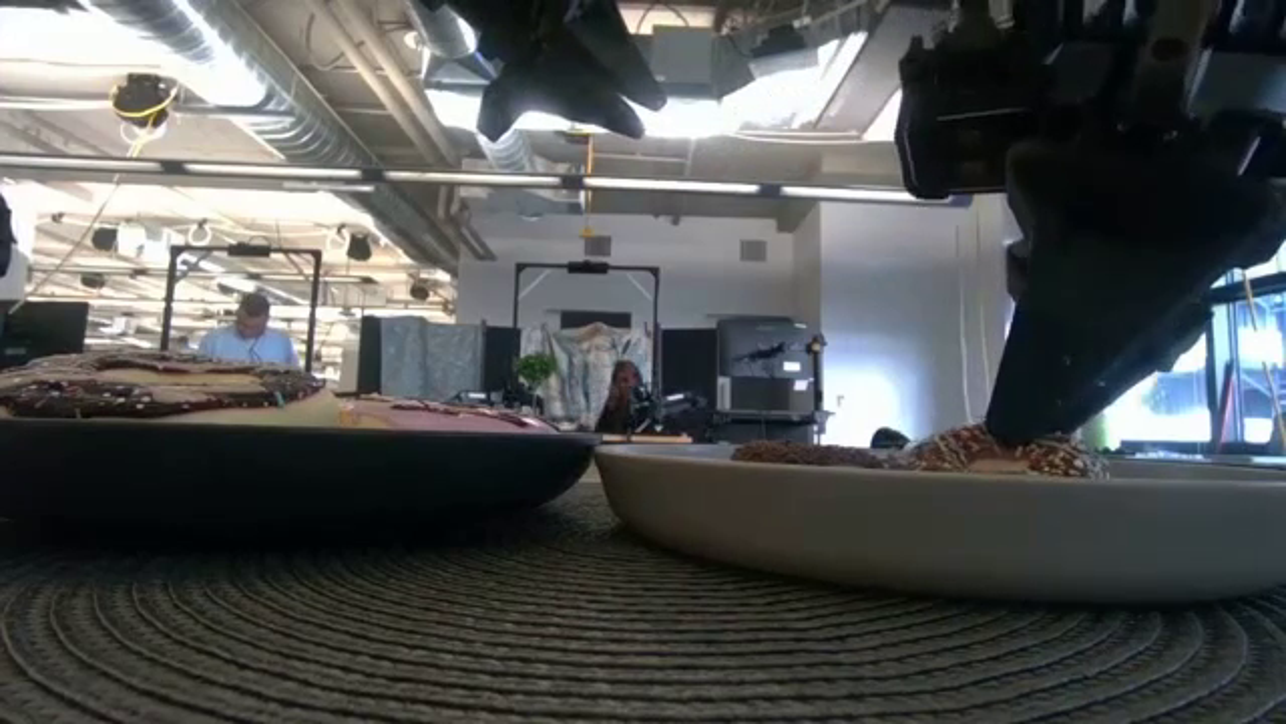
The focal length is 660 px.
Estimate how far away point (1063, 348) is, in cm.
17.6
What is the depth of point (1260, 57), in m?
0.145
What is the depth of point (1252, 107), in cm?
17.6
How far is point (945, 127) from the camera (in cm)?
22.5
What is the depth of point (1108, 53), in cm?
16.4
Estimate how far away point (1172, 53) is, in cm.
14.3
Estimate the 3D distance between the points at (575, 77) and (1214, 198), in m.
0.333
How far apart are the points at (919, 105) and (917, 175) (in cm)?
3.6
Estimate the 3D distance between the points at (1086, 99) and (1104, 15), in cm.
4.1
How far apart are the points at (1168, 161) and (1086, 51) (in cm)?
3.5
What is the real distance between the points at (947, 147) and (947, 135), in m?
0.007
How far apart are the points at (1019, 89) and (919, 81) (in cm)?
3.1
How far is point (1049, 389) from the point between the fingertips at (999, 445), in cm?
2.5
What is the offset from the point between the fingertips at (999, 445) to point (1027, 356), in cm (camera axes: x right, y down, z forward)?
0.0, -2.6, -1.4
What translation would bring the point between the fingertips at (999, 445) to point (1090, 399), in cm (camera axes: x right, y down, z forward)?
3.1, -1.3, 0.5
